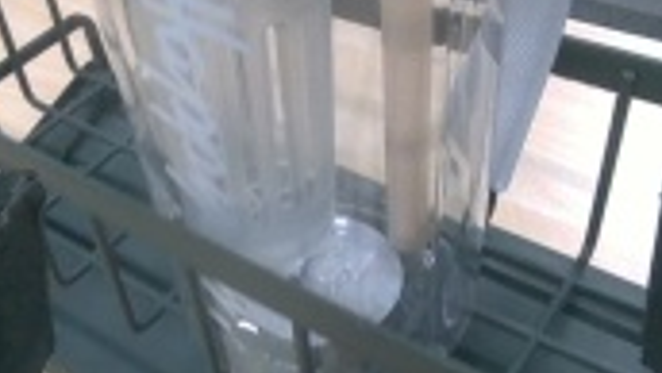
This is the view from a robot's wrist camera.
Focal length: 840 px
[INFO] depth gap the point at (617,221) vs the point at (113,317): 4.8 cm
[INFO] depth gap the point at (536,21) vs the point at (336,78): 2.6 cm
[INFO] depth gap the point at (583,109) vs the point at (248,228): 18.4 cm
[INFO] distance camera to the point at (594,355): 20.4 cm
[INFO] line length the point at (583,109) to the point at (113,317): 19.6 cm
